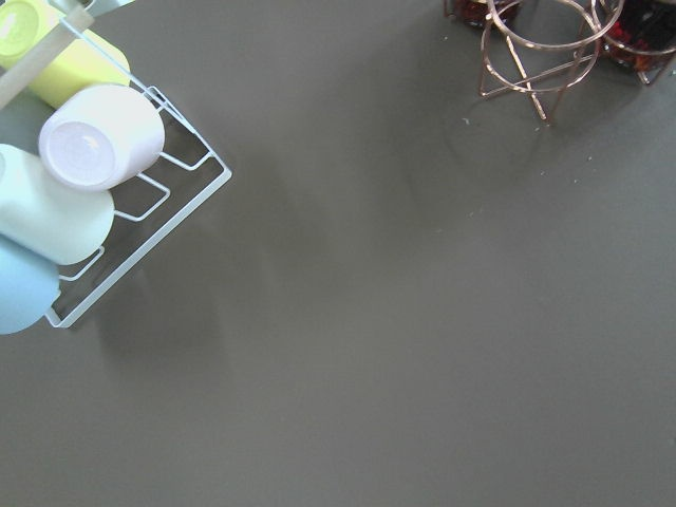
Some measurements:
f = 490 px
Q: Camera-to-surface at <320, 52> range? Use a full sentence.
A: Looking through the camera, the surface at <320, 52> is about 0.484 m away.
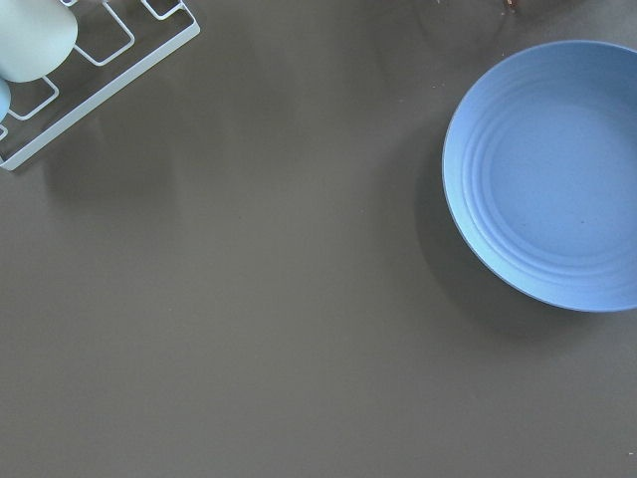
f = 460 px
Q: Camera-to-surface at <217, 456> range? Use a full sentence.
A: Looking through the camera, the surface at <217, 456> is about 0.381 m away.
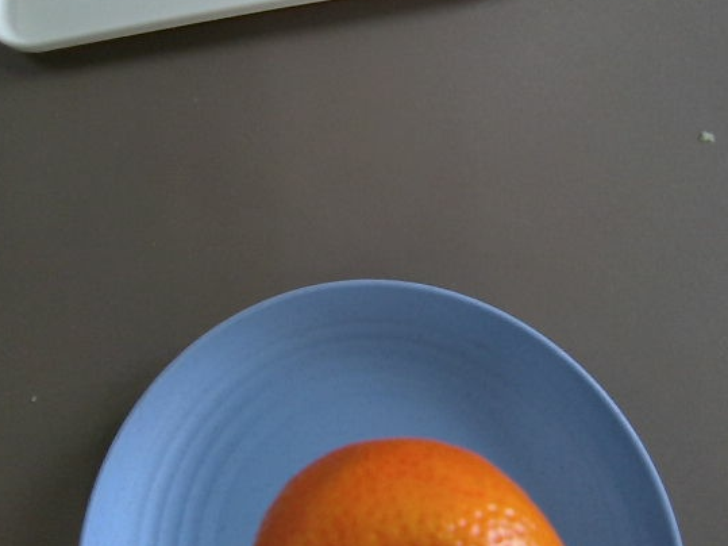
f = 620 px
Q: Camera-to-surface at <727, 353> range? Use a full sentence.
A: Looking through the camera, the surface at <727, 353> is about 0.264 m away.
